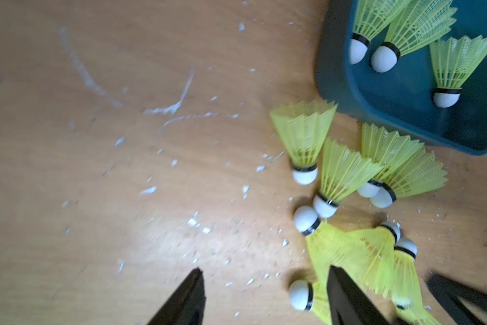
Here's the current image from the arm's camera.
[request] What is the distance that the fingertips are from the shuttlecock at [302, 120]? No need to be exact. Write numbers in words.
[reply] thirteen centimetres
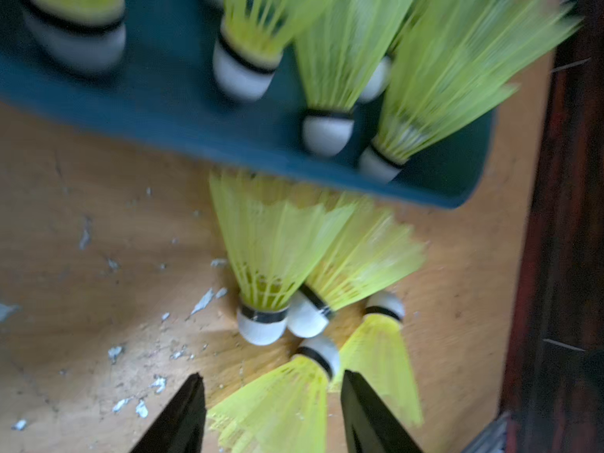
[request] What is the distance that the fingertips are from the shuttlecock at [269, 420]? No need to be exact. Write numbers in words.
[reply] five centimetres
